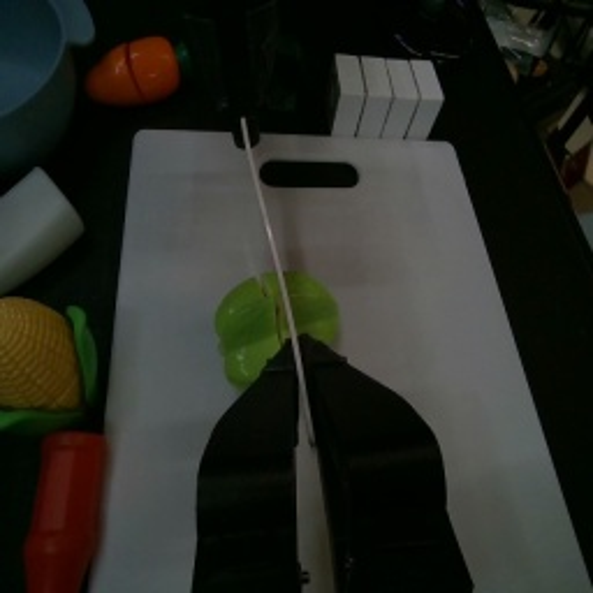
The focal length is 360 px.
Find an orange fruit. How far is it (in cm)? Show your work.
Position in the image: (137, 72)
Opposite edges: (86, 85), (178, 62)
Span in the image = √((178 − 86)² + (85 − 62)²) = 95 px
Actual span ≈ 7.1 cm
Distance from the camera = focal length × actual span / span in the image = 360 × 7.1 / 95 = 26.9 cm
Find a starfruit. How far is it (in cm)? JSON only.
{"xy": [249, 332], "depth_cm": 20.4}
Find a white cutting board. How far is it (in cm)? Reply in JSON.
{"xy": [441, 350], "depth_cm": 25.7}
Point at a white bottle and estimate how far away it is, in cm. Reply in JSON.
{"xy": [28, 225], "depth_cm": 21.8}
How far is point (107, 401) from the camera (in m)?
0.21
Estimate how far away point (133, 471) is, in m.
0.20
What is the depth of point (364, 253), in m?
0.28
